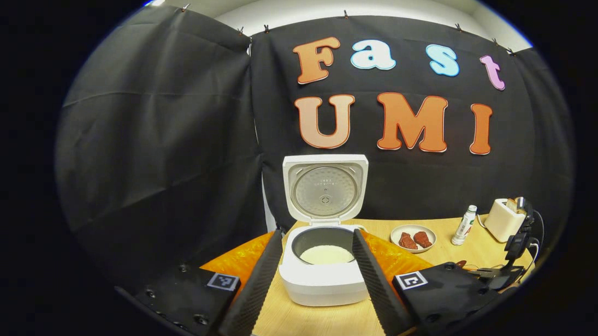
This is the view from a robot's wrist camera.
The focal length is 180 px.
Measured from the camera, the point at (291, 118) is 96.1 cm away.
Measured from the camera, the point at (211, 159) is 73.1 cm away.
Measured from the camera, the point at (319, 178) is 46.3 cm away.
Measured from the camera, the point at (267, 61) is 91.6 cm away.
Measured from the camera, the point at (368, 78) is 70.5 cm away.
